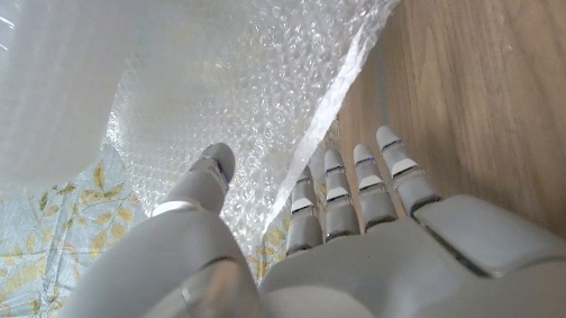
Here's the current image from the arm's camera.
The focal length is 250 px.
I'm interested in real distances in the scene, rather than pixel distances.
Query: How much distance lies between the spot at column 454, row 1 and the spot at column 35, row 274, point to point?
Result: Measured in 3D, the distance from the spot at column 454, row 1 to the spot at column 35, row 274 is 63.6 centimeters.
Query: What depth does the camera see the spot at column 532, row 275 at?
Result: From the viewpoint of this photo, the spot at column 532, row 275 is 4.5 centimeters away.
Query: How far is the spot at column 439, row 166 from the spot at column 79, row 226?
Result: The straight-line distance between the spot at column 439, row 166 and the spot at column 79, row 226 is 54.8 centimeters.
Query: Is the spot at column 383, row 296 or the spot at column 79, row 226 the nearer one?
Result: The spot at column 383, row 296 and the spot at column 79, row 226 differ in depth, and the closer of them is the spot at column 383, row 296.
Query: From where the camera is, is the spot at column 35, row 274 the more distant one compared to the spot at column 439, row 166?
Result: yes
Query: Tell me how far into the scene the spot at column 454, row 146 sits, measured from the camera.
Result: Seen from the camera, the spot at column 454, row 146 lies at a depth of 15.5 centimeters.
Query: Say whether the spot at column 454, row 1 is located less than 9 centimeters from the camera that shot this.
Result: no
